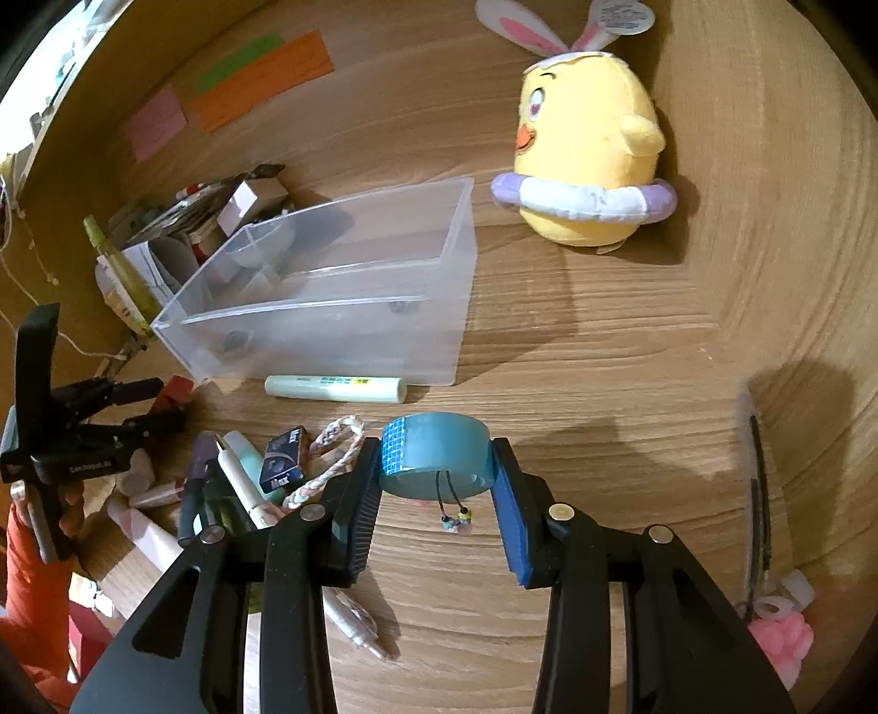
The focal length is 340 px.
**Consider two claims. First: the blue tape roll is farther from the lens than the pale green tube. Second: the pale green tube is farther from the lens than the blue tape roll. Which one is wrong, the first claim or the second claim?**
The first claim.

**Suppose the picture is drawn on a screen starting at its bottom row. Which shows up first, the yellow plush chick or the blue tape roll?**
The blue tape roll.

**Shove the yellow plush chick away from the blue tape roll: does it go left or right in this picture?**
Right.

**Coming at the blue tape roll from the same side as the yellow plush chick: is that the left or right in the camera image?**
Right.

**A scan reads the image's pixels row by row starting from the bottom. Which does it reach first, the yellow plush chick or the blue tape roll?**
The blue tape roll.

